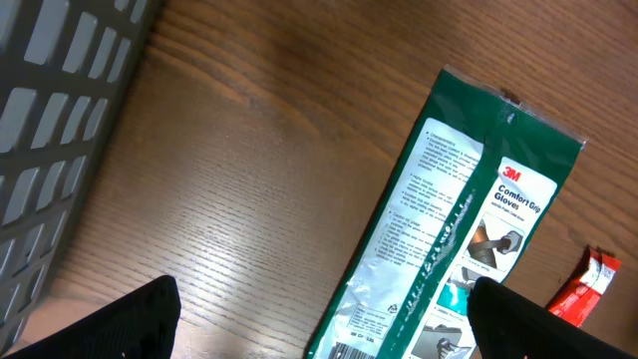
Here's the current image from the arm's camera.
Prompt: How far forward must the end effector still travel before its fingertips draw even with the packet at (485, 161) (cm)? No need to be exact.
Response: 17 cm.

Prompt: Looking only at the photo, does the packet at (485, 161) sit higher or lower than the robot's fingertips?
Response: Higher.

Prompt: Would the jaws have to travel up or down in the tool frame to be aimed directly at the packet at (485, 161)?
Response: Down.

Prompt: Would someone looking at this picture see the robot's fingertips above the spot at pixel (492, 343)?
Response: Yes.

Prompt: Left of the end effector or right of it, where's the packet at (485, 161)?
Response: Right.

